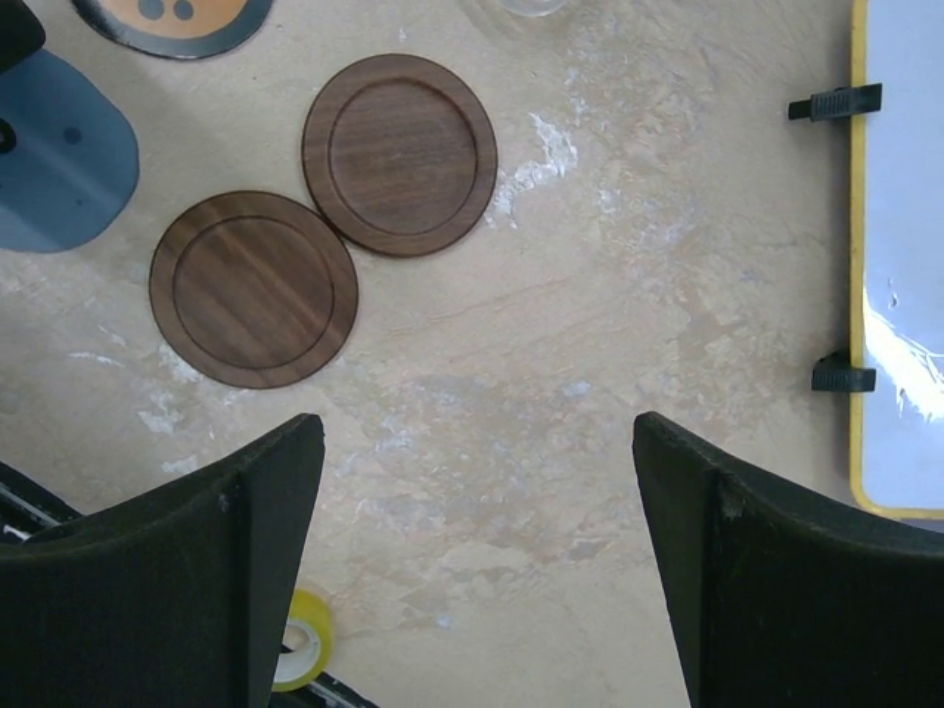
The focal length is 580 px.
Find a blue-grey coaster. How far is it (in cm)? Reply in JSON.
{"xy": [67, 140], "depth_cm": 23.8}
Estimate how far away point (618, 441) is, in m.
0.33
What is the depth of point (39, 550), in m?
0.06
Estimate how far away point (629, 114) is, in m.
0.29
